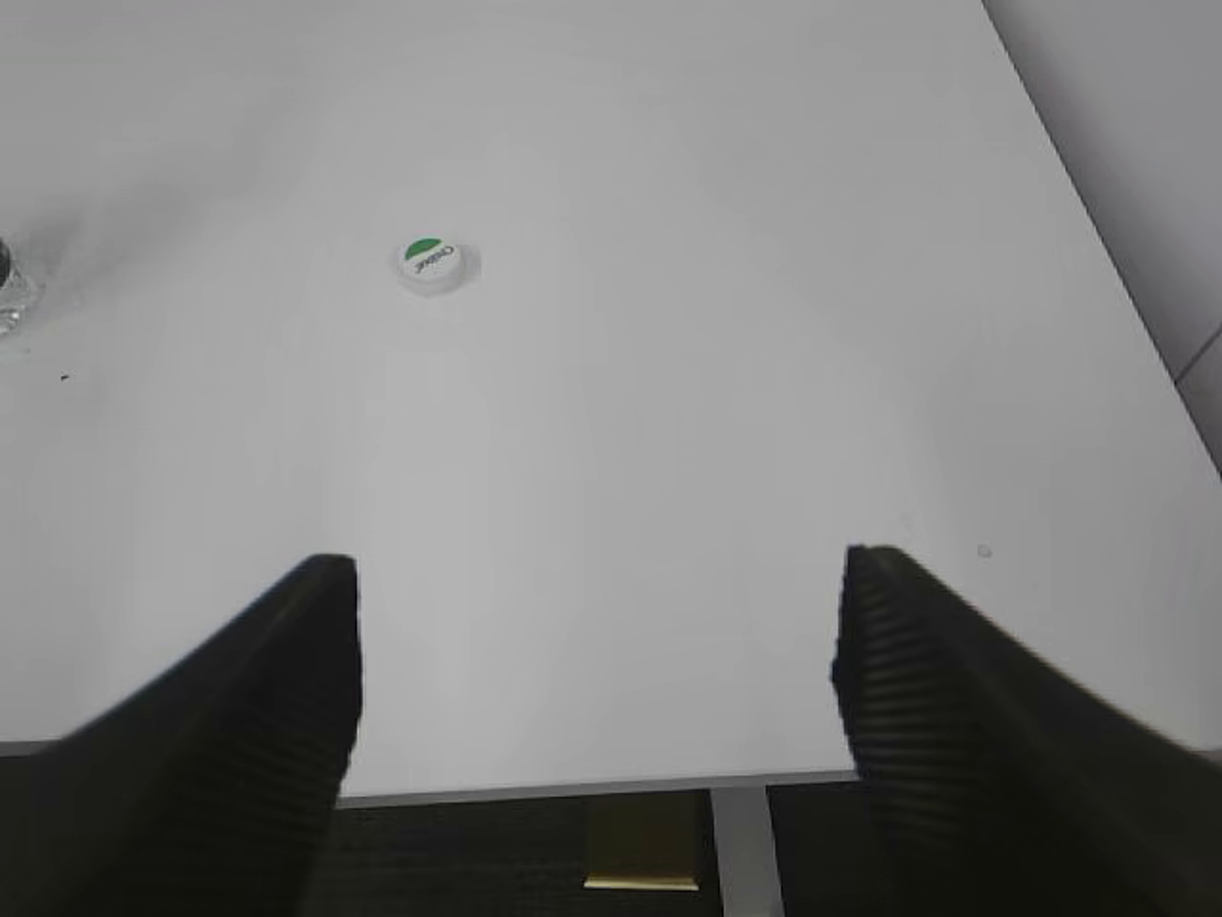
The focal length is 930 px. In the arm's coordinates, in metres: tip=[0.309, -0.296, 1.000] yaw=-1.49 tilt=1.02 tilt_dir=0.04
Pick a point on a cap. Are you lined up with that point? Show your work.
Cap: at (434, 262)
Spot straight below the gripper: (550, 892)
Error right in the image ~ -0.061 m
Error up in the image ~ 0.273 m
Image right, in the arm's axes = (cos(yaw), sin(yaw)) = (cos(-1.49), sin(-1.49)) = (0.081, -0.997)
Image up, in the arm's axes = (-sin(yaw), cos(yaw)) = (0.997, 0.081)
Move = error right * image right + error up * image up = -0.061 * (0.081, -0.997) + 0.273 * (0.997, 0.081) = (0.267, 0.083) m
New position = tip + move = (0.309, -0.296) + (0.267, 0.083) = (0.576, -0.213) m
Distance to move = sqrt(0.267**2 + 0.083**2) = 0.280 m
Lined up (within 0.02 m)? 0.280 >= 0.02, so no
